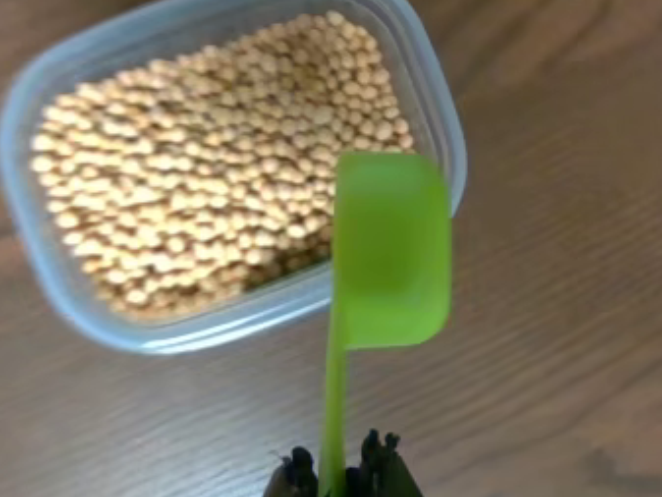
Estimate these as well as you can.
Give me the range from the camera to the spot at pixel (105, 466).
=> 0.288 m from the camera.
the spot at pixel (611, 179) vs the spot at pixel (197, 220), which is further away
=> I'd go with the spot at pixel (611, 179).
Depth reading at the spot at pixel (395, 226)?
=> Estimated at 0.128 m.
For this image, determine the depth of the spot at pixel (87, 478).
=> About 0.287 m.
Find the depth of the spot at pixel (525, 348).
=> Depth: 0.309 m.
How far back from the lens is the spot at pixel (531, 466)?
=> 0.306 m or so.
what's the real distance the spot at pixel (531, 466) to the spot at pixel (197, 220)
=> They're about 0.199 m apart.
